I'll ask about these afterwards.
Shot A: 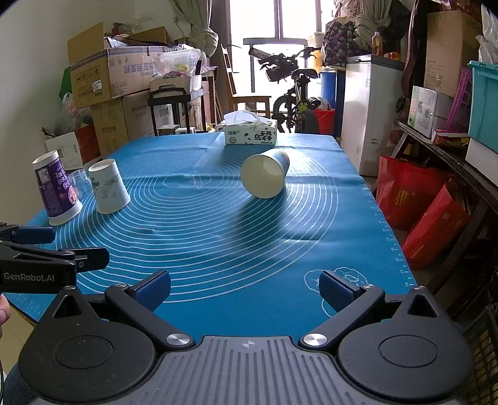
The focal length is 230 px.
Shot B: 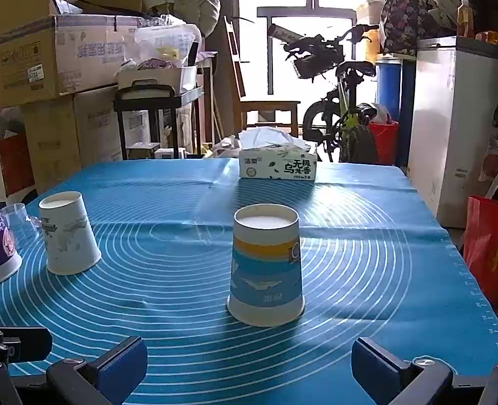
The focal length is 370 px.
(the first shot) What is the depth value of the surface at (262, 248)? It's 27.3 cm away.
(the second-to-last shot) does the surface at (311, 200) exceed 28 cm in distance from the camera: yes
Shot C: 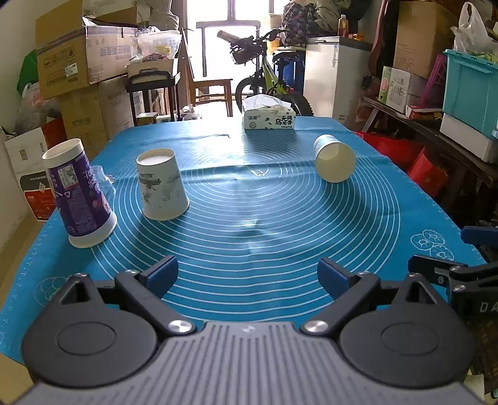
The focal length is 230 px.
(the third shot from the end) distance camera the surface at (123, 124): Its depth is about 86.4 cm.
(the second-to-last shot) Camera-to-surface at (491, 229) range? 94.1 cm.
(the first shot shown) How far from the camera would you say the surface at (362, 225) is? Maybe 30.1 cm.
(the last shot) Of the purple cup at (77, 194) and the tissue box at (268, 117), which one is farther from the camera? I think the tissue box.
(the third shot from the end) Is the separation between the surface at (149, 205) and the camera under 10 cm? no
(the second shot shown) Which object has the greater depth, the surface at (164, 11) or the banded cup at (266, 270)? The surface at (164, 11) is the farther one.
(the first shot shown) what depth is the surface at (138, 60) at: Its depth is about 80.0 cm.
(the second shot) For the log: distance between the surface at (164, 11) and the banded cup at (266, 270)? I'd say 198.0 cm.
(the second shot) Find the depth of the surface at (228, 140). The depth is 205.5 cm.
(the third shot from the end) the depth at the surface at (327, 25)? Estimated at 151.0 cm.
